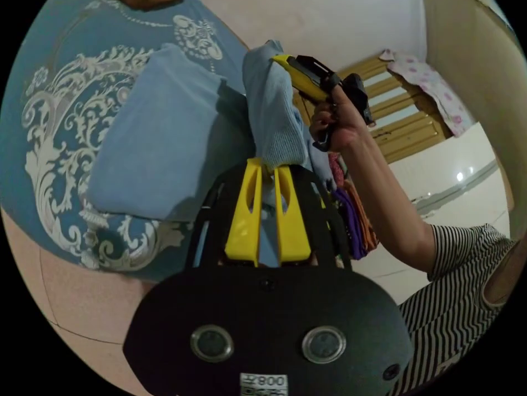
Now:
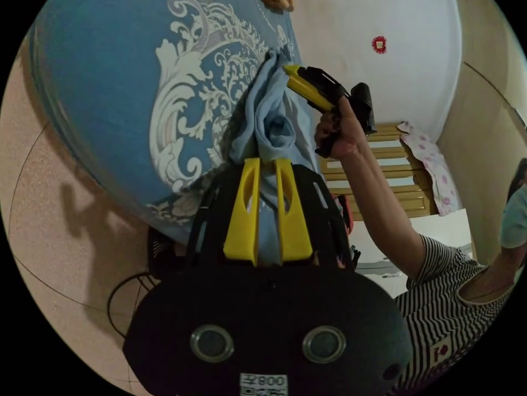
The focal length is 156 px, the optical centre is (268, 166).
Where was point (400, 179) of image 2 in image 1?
[403, 110]
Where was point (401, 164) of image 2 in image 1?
[398, 95]
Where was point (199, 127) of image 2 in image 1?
[66, 199]
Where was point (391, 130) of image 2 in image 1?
[375, 63]
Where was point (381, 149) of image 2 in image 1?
[372, 86]
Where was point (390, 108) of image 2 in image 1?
[364, 42]
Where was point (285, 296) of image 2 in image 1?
on the gripper
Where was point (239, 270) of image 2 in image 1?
on the gripper
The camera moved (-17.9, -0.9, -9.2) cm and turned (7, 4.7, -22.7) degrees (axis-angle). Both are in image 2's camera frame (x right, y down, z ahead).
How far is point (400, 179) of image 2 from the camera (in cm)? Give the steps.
Same point in image 1: (403, 110)
Lens distortion: too large to triangulate
Estimated depth ~ 180.7 cm
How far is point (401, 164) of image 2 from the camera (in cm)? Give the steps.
Same point in image 1: (398, 95)
Lens distortion: too large to triangulate
Estimated depth ~ 192.5 cm
